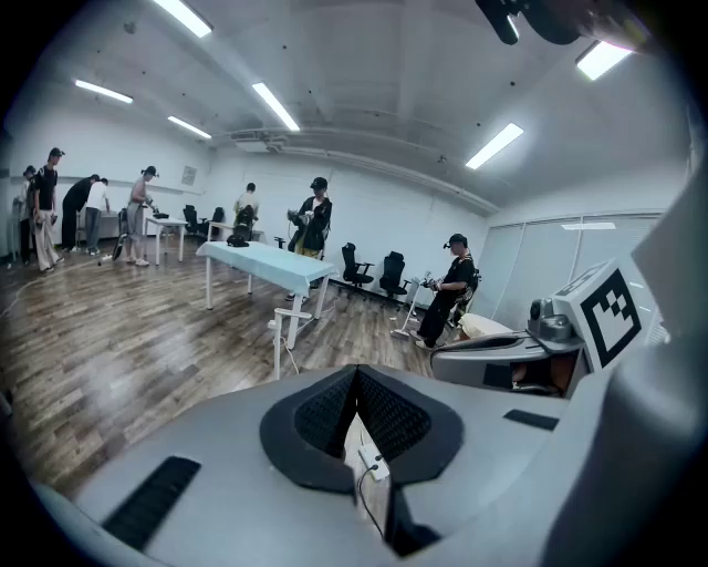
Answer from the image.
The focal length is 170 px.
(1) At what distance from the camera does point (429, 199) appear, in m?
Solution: Close to 3.423 m.
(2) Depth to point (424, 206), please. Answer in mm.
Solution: The depth is 3462 mm.
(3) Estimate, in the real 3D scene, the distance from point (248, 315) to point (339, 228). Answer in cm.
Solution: About 270.7 cm.
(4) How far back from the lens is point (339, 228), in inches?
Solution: About 146.1 in from the camera.
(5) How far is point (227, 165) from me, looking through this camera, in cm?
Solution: It's about 365.2 cm away.
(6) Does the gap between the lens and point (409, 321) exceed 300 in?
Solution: No.
